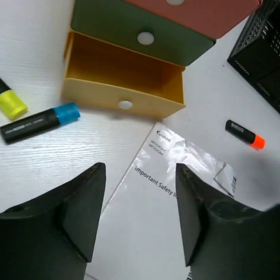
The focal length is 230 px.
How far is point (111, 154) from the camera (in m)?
0.361
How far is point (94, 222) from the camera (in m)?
0.116
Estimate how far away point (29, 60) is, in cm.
33.9
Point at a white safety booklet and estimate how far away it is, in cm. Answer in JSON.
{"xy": [158, 192], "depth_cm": 37.4}
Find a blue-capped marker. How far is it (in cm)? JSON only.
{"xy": [38, 122], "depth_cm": 31.0}
